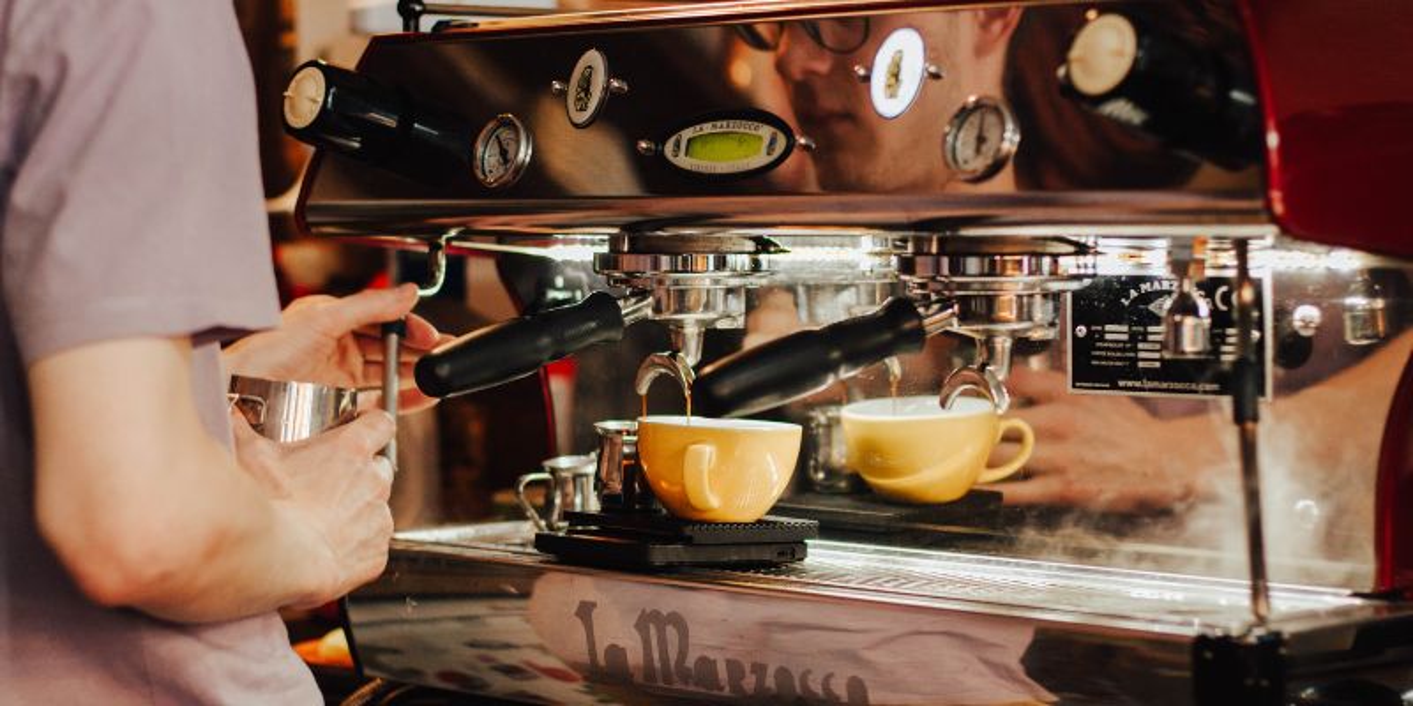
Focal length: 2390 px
est. distance the gauge dial near (981, 140) to the small metal jug near (292, 406): 0.47 meters.
longest extent of the steam wand near (1249, 431): 0.21 meters.
the gauge dial near (981, 140) width: 0.05 meters.
real length of the yellow cappuccino cup near (928, 445): 0.13 meters.
lens-to-yellow cappuccino cup near (928, 445) distance: 1.61 meters.
